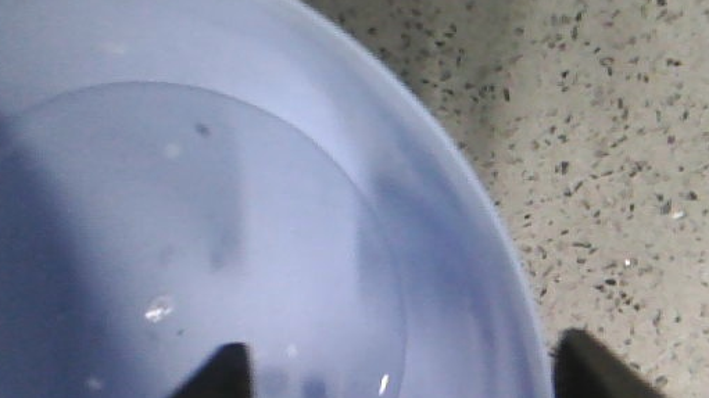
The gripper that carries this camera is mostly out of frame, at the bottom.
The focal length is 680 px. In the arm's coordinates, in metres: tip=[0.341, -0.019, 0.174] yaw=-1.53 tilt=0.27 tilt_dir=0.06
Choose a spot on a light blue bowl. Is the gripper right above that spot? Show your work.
Light blue bowl: pixel (196, 174)
Spot straight below the gripper: (409, 329)
Gap right in the image ≈ -0.048 m
Gap up in the image ≈ 0.036 m
Image right, in the arm's axes = (cos(yaw), sin(yaw)) = (cos(-1.53), sin(-1.53)) = (0.041, -0.999)
Image up, in the arm's axes = (-sin(yaw), cos(yaw)) = (0.999, 0.041)
Move = gap right * image right + gap up * image up = -0.048 * (0.041, -0.999) + 0.036 * (0.999, 0.041) = (0.034, 0.049) m
Goal = tip + move = (0.341, -0.019) + (0.034, 0.049) = (0.375, 0.030) m
Distance to move = sqrt(0.034^2 + 0.049^2) = 0.060 m
Lined up (within 0.02 m)? 0.060 >= 0.02, so no
